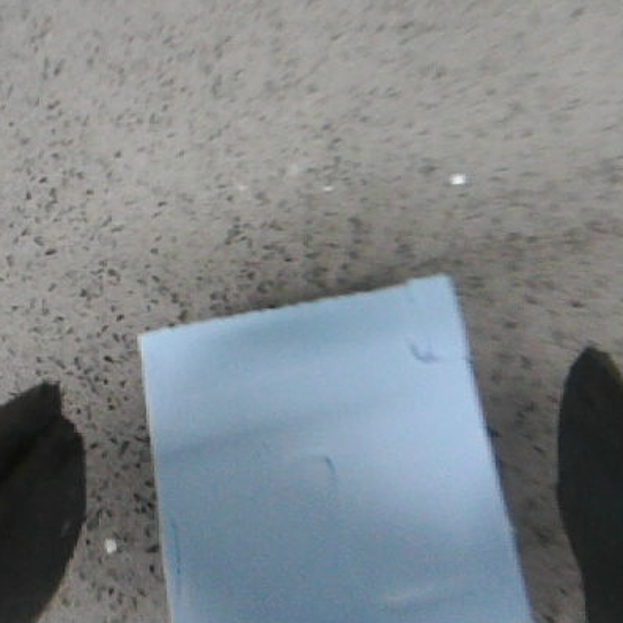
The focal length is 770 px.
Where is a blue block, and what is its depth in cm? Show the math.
Position in the image: (335, 530)
Opposite edges: (160, 516), (489, 452)
Size in the image = sqrt((489 - 160)^2 + (516 - 452)^2) = 335 px
Real size ≈ 5.8 cm
Depth = focal length * real size / size in the image = 770 * 5.8 / 335 = 13.3 cm
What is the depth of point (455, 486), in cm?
13.4
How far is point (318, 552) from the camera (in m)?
0.131
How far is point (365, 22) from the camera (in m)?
0.225
